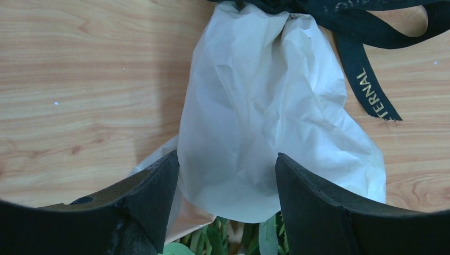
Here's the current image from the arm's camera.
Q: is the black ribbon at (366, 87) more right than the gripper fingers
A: yep
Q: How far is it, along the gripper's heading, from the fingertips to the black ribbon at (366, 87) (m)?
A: approximately 0.084 m
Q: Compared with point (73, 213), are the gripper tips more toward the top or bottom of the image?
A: top
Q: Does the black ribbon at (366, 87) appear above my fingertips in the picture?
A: yep
